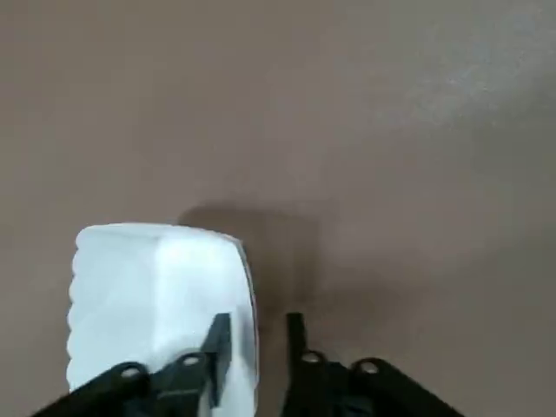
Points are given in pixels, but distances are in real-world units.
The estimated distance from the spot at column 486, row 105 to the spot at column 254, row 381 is 157 mm.
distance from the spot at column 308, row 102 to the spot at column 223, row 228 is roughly 77 mm
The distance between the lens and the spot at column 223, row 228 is 176 mm.
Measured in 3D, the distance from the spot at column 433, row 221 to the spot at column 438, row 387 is 79 mm.
